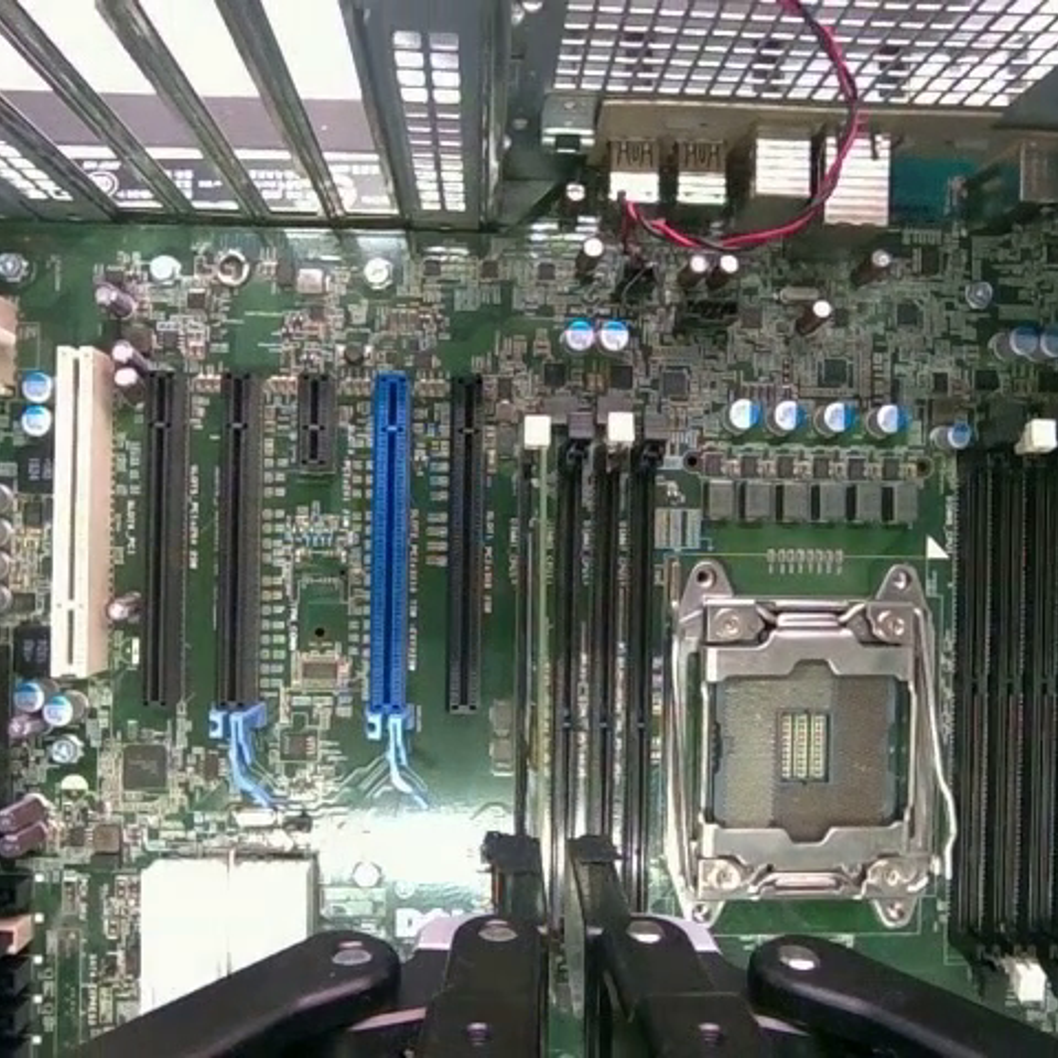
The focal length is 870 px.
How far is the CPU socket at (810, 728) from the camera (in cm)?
24.2
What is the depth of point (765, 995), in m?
0.090
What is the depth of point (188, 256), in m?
0.239
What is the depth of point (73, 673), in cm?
22.2
